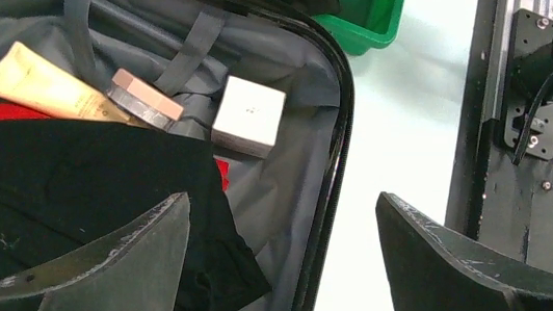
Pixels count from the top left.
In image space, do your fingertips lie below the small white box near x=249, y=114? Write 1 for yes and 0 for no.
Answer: 1.
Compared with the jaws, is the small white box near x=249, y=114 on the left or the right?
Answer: Left, no doubt.
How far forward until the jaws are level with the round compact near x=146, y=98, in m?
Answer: About 0.164 meters.
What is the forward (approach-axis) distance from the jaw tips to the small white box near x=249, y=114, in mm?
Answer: About 181 millimeters along the axis.
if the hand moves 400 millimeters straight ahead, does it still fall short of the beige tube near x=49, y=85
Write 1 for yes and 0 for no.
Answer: 0
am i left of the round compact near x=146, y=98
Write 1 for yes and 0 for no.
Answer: 0
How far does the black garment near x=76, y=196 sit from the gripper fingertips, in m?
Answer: 0.236 meters, roughly.
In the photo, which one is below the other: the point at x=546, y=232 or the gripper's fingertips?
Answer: The point at x=546, y=232 appears below the gripper's fingertips in the photo.
